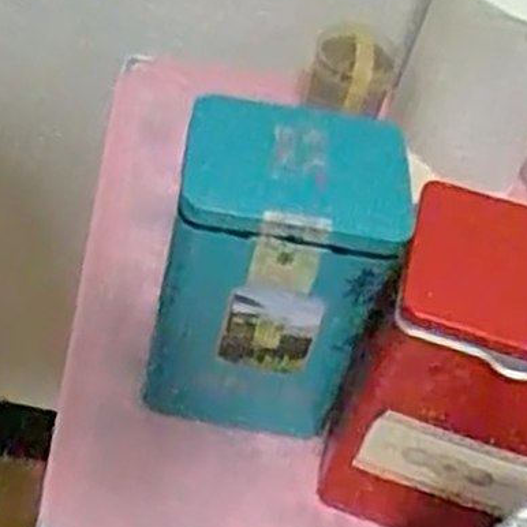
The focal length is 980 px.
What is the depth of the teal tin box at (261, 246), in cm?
41.0
